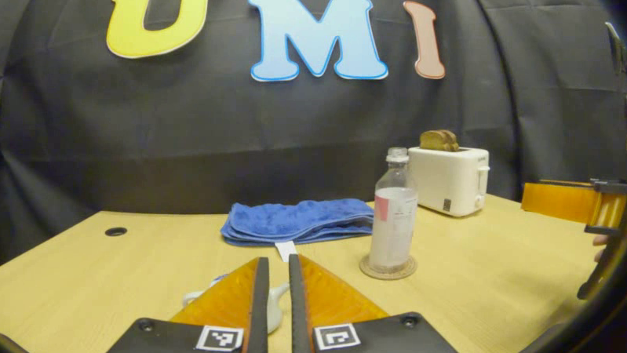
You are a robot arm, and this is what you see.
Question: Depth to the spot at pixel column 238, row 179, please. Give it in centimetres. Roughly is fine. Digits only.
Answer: 64

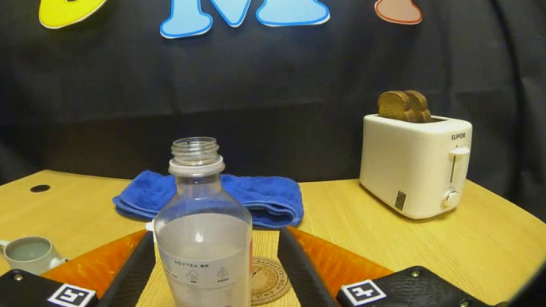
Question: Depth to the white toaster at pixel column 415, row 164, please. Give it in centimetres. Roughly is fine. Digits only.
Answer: 32

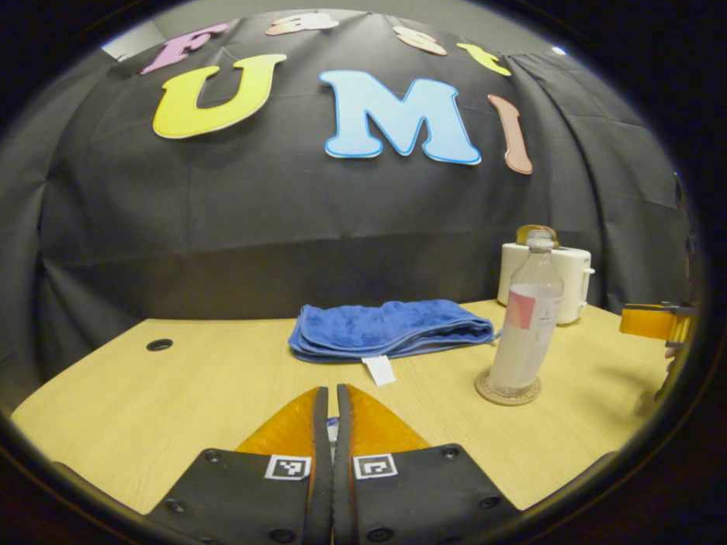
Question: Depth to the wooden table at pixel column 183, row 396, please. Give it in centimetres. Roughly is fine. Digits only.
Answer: 22

